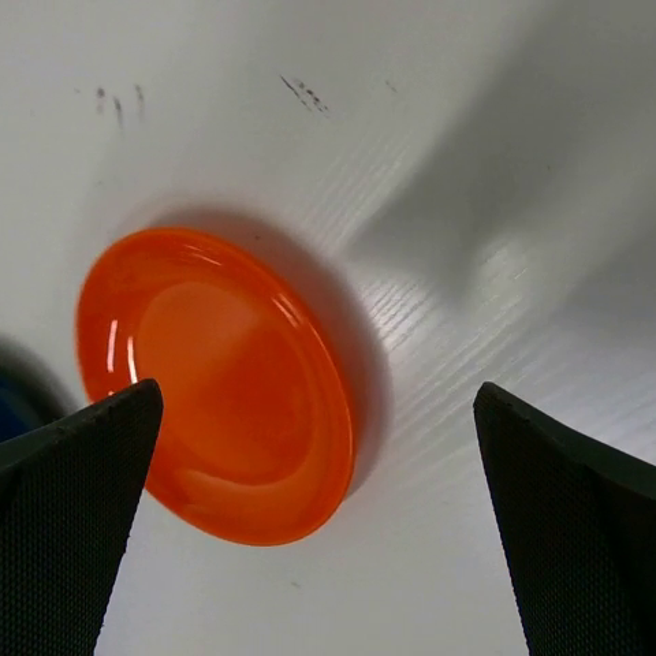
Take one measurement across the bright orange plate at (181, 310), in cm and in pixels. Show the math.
Actual span ≈ 14.6 cm
Edges: (127, 238), (311, 530)
Span in the image = sqrt((311 - 127)^2 + (530 - 238)^2) = 345 px
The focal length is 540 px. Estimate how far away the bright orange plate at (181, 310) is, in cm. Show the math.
Depth = focal length * actual span / span in the image = 540 * 14.6 / 345 = 22.9 cm
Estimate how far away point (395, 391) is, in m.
0.206
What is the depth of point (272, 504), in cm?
24.6
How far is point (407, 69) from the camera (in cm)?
16.5
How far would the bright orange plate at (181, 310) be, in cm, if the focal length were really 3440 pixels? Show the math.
Depth = focal length * actual span / span in the image = 3440 * 14.6 / 345 = 145.6 cm
